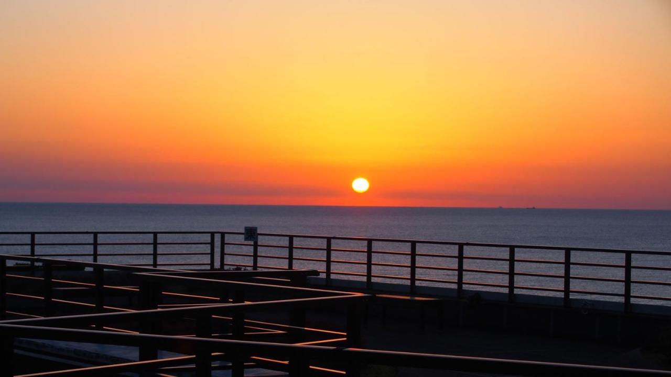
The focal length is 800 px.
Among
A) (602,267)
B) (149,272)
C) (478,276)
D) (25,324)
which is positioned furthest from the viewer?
(602,267)

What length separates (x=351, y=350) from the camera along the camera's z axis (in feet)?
9.91

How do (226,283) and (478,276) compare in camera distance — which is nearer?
(226,283)

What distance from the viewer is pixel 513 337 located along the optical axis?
41.3 ft

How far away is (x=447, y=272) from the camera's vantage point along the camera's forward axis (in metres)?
72.4

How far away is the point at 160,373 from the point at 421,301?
7.41 meters

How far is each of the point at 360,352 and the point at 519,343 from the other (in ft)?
31.3

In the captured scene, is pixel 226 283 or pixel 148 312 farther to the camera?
pixel 226 283

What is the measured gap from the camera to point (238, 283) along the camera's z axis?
229 inches

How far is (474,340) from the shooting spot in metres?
12.3

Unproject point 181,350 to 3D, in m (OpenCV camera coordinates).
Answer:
(-0.68, 0.72, 3.51)

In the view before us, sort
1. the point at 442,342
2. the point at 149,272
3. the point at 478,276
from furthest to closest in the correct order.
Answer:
the point at 478,276, the point at 442,342, the point at 149,272

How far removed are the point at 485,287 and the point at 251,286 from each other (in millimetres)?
56116

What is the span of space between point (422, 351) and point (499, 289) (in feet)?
164

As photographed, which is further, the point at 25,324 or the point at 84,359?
the point at 84,359

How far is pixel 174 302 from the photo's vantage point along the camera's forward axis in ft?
47.9

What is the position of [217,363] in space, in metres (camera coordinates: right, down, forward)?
(-1.20, 1.78, 8.12)

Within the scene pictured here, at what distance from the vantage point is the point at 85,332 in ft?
11.6

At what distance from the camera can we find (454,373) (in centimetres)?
897

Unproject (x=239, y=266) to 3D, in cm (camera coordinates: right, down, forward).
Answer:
(-227, 186, 1889)

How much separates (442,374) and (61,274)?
430 inches

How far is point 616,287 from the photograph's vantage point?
61594mm

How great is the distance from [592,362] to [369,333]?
3.61 meters
